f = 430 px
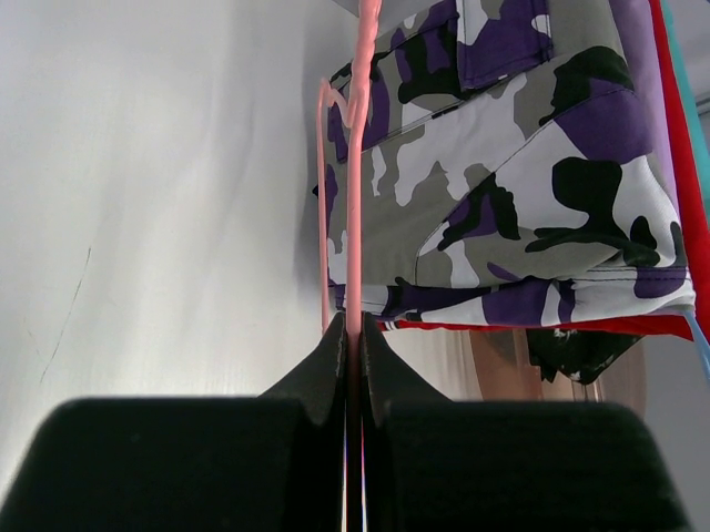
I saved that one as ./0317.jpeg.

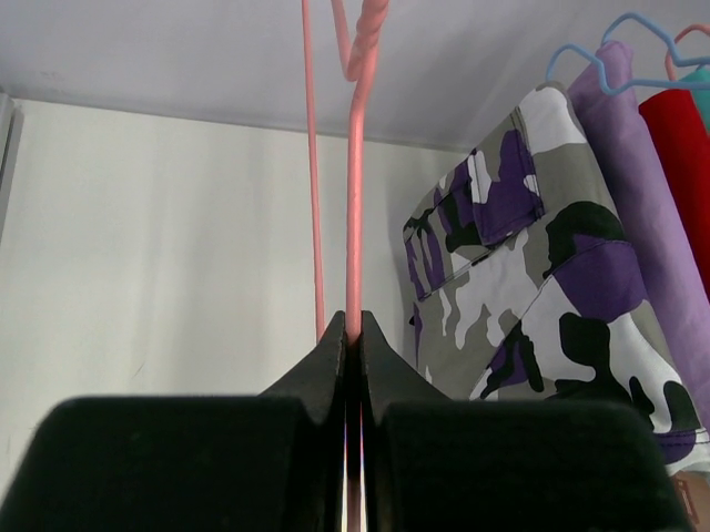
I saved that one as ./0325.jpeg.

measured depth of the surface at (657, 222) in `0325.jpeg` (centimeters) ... 28
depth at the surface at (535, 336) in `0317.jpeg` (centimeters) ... 50
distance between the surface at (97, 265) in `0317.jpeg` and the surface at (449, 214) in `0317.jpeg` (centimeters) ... 27
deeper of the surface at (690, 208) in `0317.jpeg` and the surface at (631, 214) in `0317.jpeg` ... surface at (690, 208) in `0317.jpeg`
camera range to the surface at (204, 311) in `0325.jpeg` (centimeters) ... 48
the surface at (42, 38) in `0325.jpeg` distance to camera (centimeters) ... 47
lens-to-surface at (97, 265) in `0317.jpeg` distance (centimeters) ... 32
